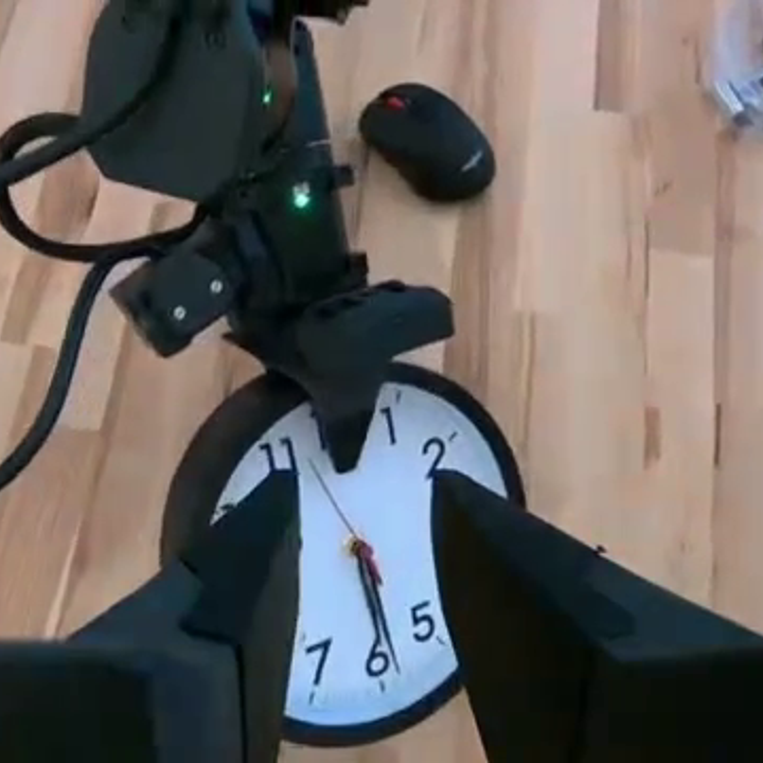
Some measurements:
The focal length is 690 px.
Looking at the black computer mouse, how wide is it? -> It measures about 2.4 inches.
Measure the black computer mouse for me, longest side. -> It measures roughly 4.0 inches.
